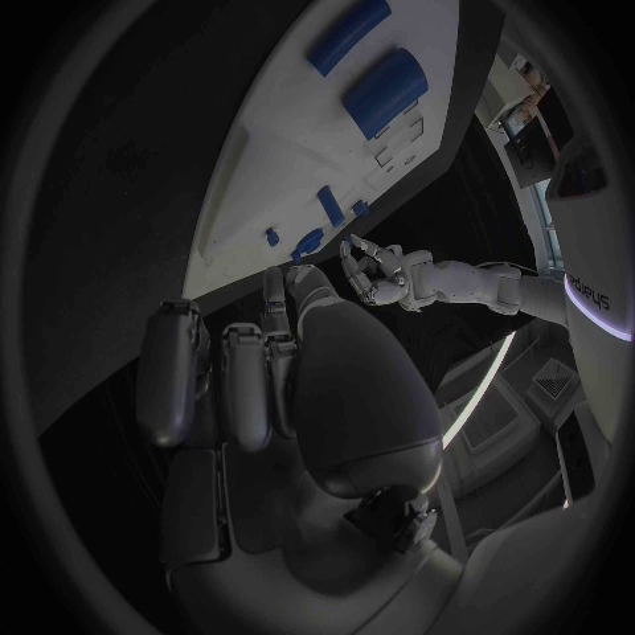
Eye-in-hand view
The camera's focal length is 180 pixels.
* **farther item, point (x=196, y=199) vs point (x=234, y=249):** point (x=234, y=249)
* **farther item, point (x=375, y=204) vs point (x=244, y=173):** point (x=375, y=204)
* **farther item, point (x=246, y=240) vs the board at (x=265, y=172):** point (x=246, y=240)
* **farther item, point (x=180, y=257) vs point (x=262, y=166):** point (x=180, y=257)
